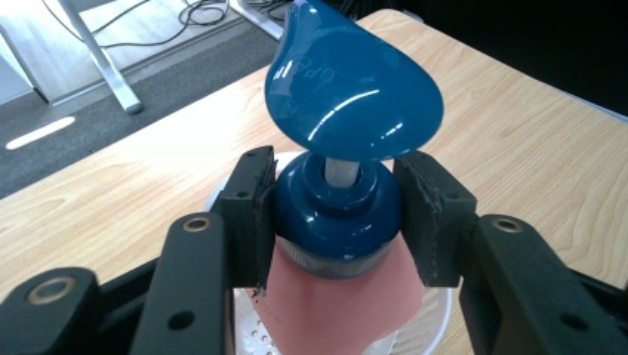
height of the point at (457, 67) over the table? 0.0 cm.
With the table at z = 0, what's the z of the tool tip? 16.7 cm.
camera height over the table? 25.9 cm.
